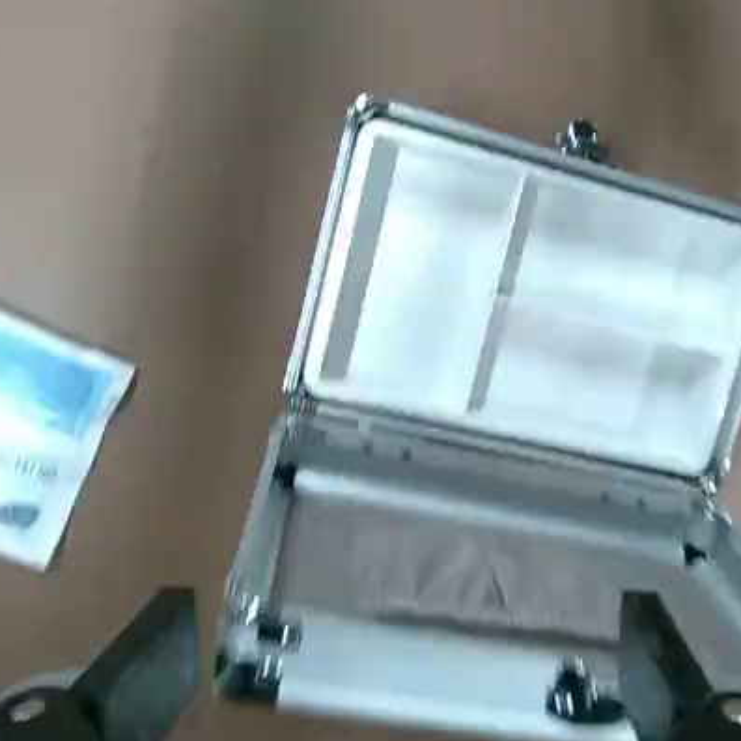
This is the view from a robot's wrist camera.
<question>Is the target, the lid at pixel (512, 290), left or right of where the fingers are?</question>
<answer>right</answer>
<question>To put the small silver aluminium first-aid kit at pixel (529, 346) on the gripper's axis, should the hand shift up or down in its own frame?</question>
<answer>up</answer>
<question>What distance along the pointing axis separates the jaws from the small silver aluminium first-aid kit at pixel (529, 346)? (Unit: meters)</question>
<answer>about 0.267 meters</answer>
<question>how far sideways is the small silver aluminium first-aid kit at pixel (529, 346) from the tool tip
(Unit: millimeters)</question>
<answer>right by 48 millimeters</answer>
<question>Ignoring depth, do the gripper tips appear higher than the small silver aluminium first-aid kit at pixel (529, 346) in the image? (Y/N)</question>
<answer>N</answer>
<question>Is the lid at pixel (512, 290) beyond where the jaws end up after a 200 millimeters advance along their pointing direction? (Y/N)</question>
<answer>Y</answer>
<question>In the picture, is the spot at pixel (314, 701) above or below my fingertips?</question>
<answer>below</answer>
